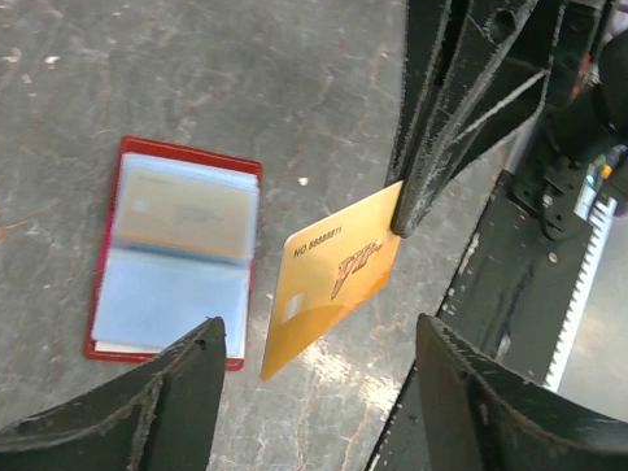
- distance gripper fingertips→the yellow credit card located at x=336, y=264?
- 26 mm
- Sideways distance, fingertips to the red cover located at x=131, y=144?
- left by 137 mm
- From where this photo was taken, how far away is the red cover?
- 365 mm
